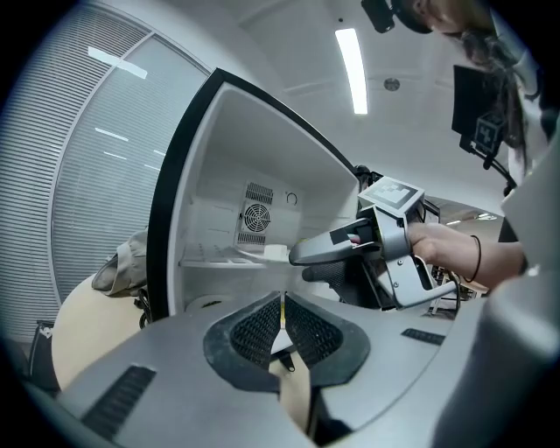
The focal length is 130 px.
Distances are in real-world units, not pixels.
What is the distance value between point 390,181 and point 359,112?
7.211 feet

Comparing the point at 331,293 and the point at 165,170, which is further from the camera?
the point at 331,293

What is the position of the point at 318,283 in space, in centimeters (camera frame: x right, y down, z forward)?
(11.4, 17.8, 37.1)

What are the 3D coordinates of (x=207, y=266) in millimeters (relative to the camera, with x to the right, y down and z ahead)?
(-100, 57, 162)

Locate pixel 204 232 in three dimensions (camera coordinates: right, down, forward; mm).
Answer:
(-189, 18, 299)

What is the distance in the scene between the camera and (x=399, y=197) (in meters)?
0.124

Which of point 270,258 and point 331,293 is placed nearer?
point 270,258

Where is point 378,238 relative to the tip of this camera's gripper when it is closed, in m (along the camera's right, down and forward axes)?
(0.105, -0.038, 0.023)

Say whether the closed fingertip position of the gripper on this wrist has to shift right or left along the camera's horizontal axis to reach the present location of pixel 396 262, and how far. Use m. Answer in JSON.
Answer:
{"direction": "right", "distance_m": 0.106}

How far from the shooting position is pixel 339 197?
36.2 centimetres

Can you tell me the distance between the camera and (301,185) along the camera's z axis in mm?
423

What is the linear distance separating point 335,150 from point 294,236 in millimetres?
306

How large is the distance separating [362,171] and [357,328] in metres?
0.386

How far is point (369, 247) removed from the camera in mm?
135

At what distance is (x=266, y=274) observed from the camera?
16.00 inches

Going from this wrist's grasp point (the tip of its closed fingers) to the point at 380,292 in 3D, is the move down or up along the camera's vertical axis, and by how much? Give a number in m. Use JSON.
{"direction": "down", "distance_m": 0.030}

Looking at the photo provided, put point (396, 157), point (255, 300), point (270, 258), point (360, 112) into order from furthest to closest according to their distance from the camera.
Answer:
point (396, 157) → point (360, 112) → point (270, 258) → point (255, 300)

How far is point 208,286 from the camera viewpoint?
0.981 ft

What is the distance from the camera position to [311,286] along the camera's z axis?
0.388 m

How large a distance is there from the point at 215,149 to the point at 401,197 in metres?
0.341

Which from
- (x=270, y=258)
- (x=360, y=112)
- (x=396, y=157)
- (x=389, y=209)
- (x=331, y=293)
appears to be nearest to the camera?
(x=389, y=209)

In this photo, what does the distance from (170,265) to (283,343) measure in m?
0.264

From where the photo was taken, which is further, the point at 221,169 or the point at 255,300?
the point at 221,169

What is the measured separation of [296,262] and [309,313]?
0.291ft

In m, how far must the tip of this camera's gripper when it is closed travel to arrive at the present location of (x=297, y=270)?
0.356

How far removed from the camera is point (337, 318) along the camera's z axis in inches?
2.41

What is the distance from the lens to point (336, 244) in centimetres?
14.8
